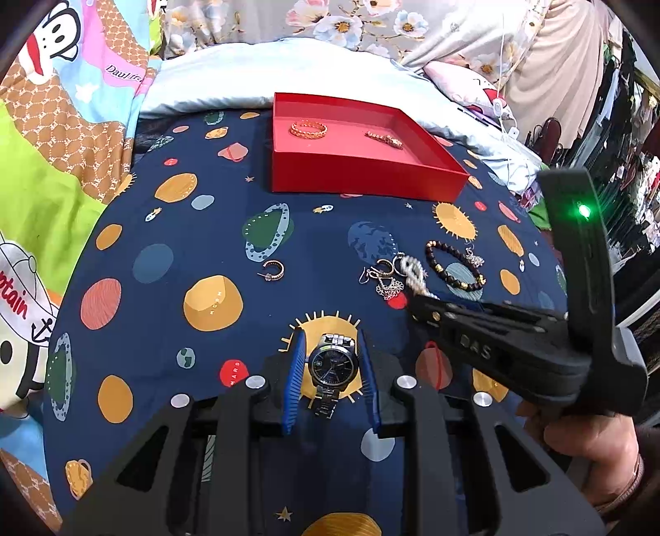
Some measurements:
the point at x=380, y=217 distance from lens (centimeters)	26.4
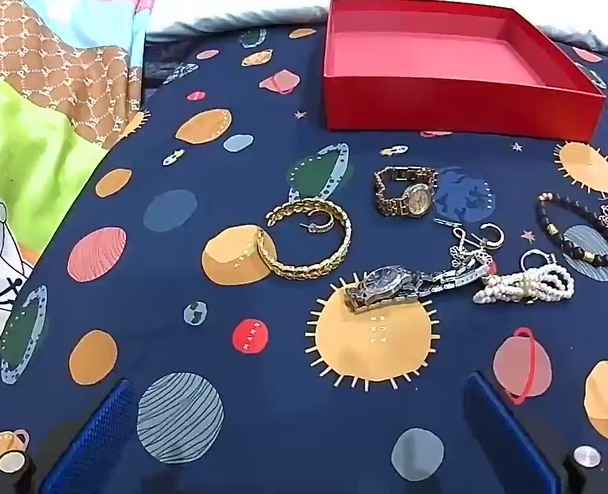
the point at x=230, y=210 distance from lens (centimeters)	26.8
